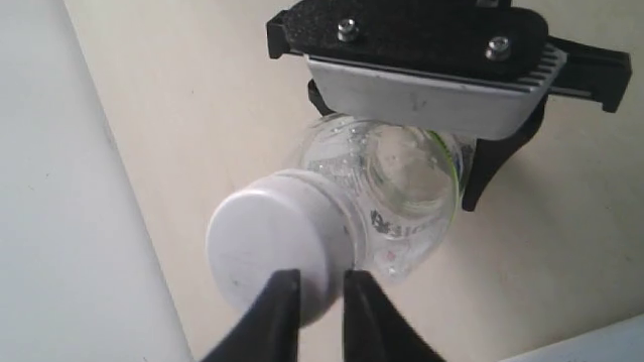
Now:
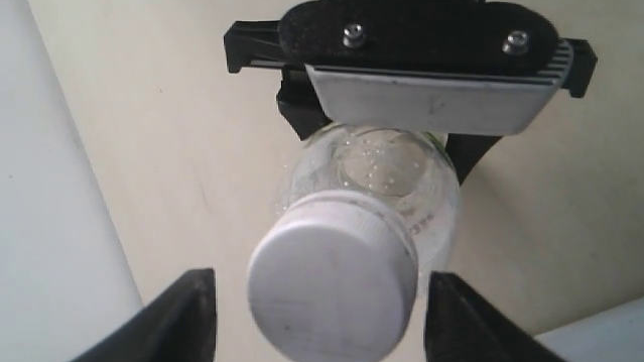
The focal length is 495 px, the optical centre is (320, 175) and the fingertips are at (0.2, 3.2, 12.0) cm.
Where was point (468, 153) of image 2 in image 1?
[492, 158]
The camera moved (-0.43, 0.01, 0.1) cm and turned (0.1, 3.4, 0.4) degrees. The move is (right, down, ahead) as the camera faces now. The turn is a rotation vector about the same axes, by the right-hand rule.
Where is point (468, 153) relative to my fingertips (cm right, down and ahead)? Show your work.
Match in image 1: (492, 158)
Lens distortion: small
Corrected for the turn = (492, 158) rotated by (-0.1, -3.4, -0.4) degrees = (460, 158)
Shift in x = 460 - 468 = -8 px, too small to triangulate
Depth by eye ≈ 20.1 cm
Right of the camera = (x - centre x) * depth / focal length = (468 - 320) * 20.1 / 495 = 6.0 cm
Down from the camera = (y - centre y) * depth / focal length = (153 - 175) * 20.1 / 495 = -0.9 cm
Offset = (right, down, depth) - fingertips = (6.0, -0.9, 20.1) - (0.2, 3.2, 12.0) = (5.8, -4.1, 8.1) cm
Between the fingers? no
